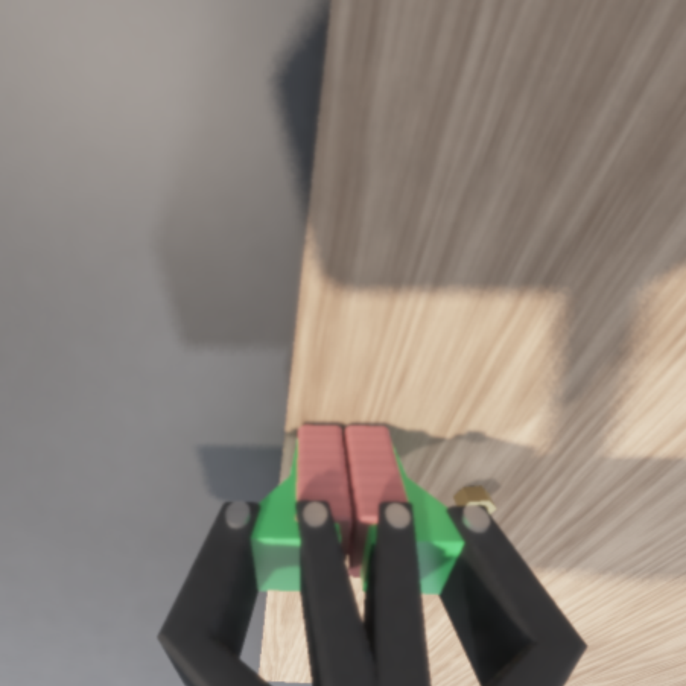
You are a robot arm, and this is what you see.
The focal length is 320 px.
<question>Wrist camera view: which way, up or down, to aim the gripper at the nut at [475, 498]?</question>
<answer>down</answer>
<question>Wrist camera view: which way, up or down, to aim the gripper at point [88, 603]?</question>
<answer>down</answer>
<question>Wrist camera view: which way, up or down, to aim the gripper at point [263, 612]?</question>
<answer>down</answer>
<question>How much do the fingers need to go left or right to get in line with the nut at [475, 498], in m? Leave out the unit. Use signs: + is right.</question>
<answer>0.041</answer>
